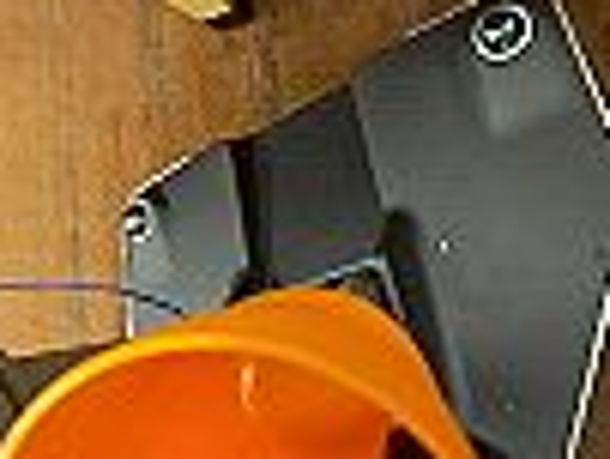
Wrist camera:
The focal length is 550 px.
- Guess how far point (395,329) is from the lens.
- That's 17.1 cm.
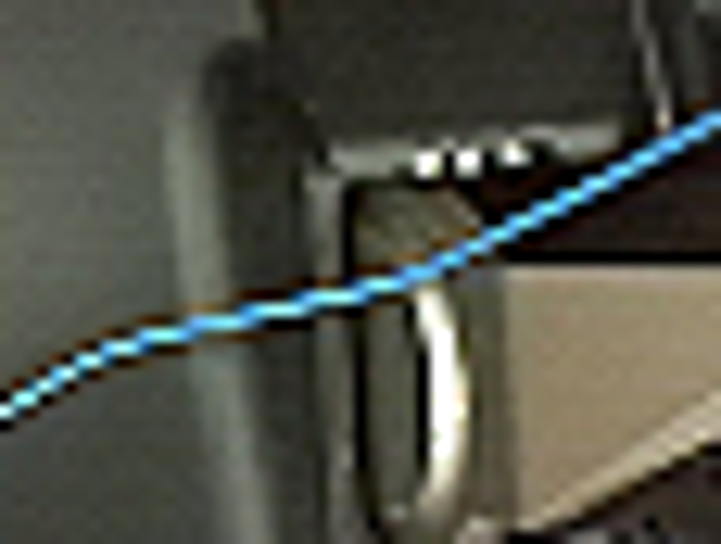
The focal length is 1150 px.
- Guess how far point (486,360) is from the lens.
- That's 32.7 cm.
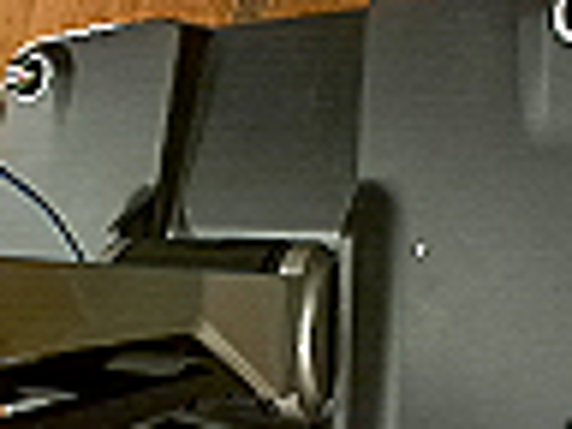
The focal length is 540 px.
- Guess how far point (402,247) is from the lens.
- That's 39.8 cm.
